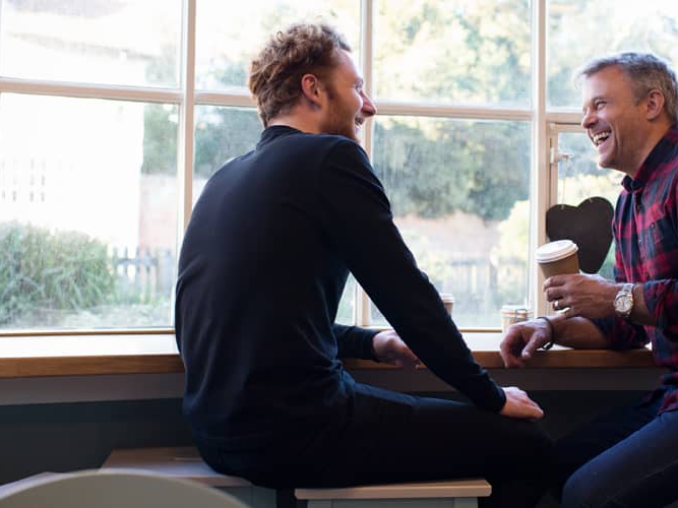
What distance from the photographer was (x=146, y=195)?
296cm

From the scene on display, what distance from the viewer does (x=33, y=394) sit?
2.13 metres

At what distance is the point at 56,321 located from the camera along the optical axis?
292 centimetres

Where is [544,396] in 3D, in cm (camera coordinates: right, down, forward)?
(61, 42, 258)

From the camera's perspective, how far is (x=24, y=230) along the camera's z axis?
2901mm

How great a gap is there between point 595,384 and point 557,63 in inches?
49.6

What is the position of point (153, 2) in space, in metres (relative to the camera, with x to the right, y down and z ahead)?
(-0.60, -0.82, 2.97)

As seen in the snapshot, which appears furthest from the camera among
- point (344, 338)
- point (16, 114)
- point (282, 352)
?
point (16, 114)

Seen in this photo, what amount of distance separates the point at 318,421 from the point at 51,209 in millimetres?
1594

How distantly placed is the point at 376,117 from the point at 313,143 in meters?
1.38

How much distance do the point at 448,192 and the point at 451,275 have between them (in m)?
0.29

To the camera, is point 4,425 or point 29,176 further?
point 29,176

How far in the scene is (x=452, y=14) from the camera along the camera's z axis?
312cm

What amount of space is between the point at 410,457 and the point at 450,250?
144 cm

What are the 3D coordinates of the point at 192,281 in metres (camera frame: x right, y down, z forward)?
(-0.28, 0.05, 1.74)

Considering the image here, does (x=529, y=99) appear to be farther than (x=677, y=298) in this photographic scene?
Yes

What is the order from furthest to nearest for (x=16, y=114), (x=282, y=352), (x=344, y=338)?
(x=16, y=114) > (x=344, y=338) > (x=282, y=352)

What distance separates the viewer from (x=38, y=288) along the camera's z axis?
2.91m

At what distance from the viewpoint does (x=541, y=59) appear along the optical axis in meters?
3.07

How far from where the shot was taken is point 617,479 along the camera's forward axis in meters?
1.77

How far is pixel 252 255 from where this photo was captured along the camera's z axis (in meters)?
1.64

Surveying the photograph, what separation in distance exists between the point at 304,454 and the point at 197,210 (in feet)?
1.76

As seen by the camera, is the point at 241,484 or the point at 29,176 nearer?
the point at 241,484
